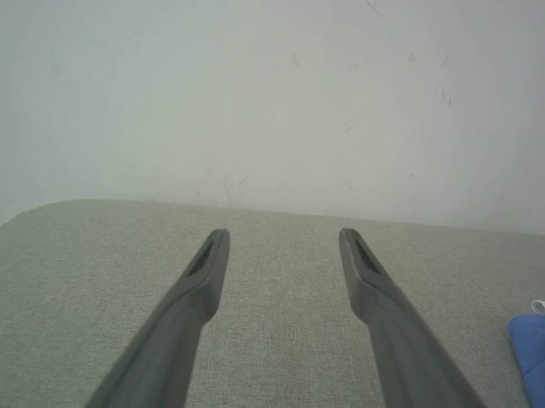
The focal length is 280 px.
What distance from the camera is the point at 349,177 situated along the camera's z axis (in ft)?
1.70

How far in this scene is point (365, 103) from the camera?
1.467 ft

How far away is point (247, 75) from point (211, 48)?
6.3cm

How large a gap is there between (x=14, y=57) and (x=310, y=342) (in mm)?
583

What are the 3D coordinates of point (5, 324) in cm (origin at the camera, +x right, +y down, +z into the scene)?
(-21.8, 9.9, 23.5)

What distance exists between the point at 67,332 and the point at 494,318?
15.16 inches

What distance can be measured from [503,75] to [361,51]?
25.5 cm

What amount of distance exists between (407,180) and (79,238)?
1.741 ft

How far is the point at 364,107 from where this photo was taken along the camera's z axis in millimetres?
451

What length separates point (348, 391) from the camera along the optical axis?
196 millimetres

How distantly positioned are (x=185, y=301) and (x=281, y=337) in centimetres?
18.3

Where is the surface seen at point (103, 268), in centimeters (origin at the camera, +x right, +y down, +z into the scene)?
(-17.5, 6.7, 30.1)

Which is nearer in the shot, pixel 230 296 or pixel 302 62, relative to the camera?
pixel 230 296

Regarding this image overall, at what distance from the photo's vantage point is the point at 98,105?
463mm

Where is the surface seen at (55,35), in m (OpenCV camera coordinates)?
(-0.320, -0.249, 0.412)

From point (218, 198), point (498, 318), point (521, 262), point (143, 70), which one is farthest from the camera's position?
point (218, 198)

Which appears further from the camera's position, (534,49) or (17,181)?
(17,181)

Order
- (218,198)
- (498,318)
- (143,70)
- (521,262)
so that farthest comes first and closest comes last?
(218,198)
(143,70)
(521,262)
(498,318)

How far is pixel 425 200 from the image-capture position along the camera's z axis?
548mm

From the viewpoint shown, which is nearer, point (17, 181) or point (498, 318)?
point (498, 318)

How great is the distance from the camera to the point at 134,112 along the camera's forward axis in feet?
1.53

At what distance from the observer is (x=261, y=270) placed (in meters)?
0.31

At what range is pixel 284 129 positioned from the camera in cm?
47.0
